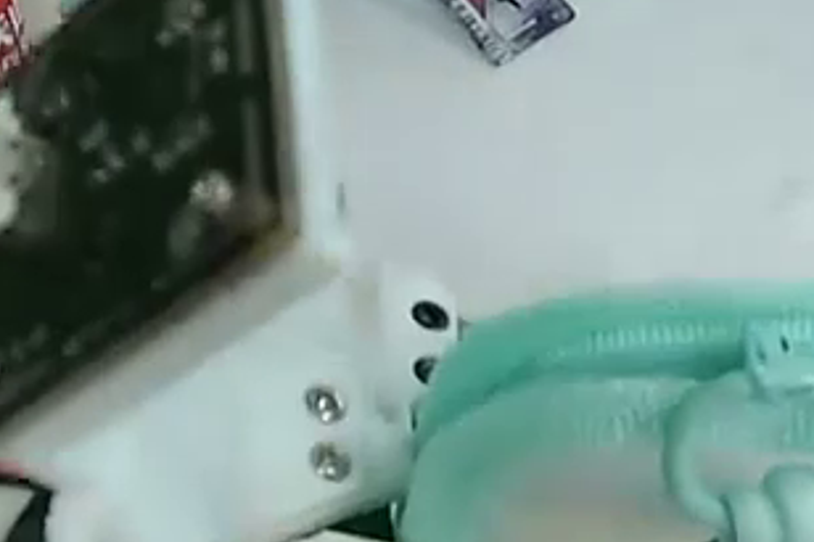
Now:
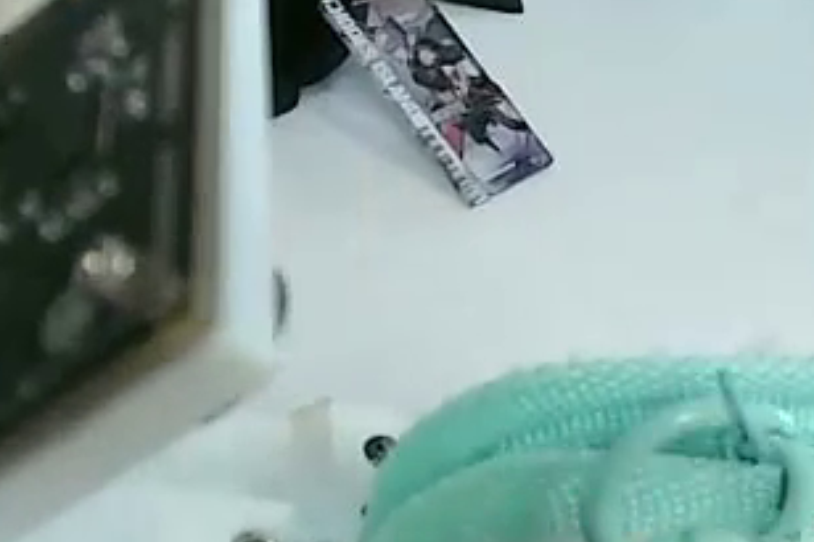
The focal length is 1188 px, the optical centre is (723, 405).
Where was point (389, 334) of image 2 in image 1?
[425, 198]
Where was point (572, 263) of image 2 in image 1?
[597, 120]
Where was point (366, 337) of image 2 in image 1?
[403, 202]
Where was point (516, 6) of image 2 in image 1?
out of view
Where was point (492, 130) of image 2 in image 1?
out of view
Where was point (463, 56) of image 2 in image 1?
out of view
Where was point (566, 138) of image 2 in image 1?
out of view
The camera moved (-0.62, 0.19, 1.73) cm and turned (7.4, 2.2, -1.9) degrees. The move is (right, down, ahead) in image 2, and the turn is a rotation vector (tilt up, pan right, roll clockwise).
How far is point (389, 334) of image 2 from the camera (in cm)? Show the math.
In image 1: (425, 198)
Lens distortion: small
Corrected for the turn = (425, 198) rotated by (-7.4, -2.2, 1.9) degrees = (385, 342)
Shift in y = 342 − 334 = 8 px, too small to triangulate
Depth ≈ 41.7 cm
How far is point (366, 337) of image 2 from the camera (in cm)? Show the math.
In image 1: (403, 202)
Lens distortion: small
Corrected for the turn = (403, 202) rotated by (-7.4, -2.2, 1.9) degrees = (363, 345)
Shift in y = 345 − 337 = 8 px, too small to triangulate
Depth ≈ 41.3 cm
